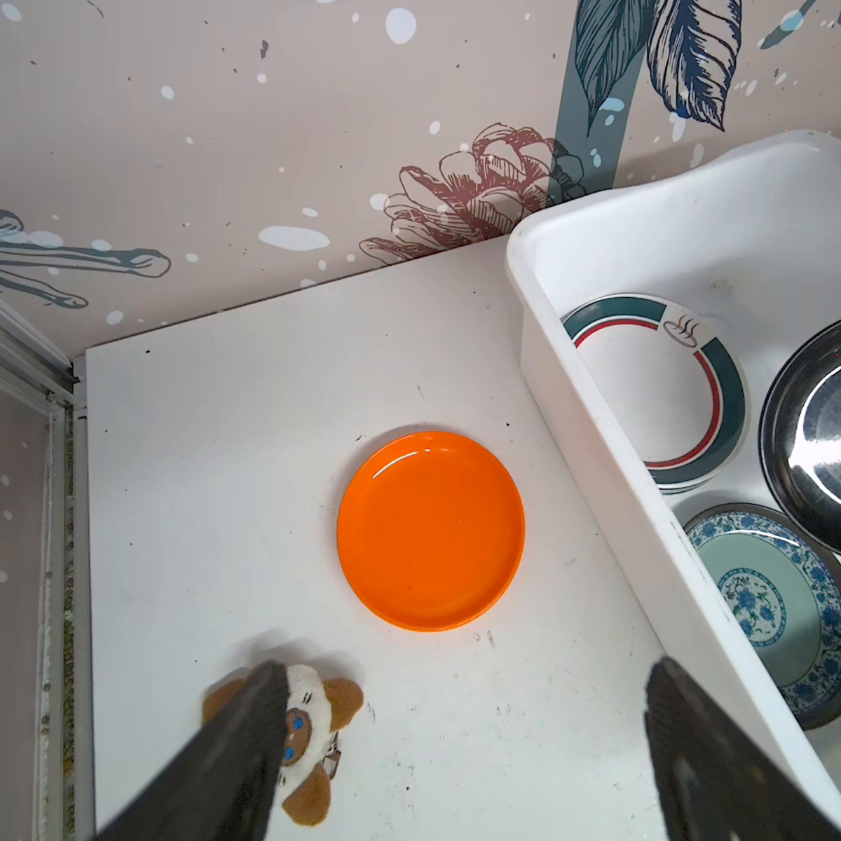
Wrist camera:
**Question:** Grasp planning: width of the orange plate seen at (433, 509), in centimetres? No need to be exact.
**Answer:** Maybe 15 centimetres.

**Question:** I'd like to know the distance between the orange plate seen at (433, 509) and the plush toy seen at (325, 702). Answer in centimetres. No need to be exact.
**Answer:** approx 15 centimetres

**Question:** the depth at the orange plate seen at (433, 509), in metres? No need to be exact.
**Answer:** Roughly 0.40 metres from the viewpoint.

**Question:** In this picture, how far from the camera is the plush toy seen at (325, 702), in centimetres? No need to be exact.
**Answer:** Close to 32 centimetres.

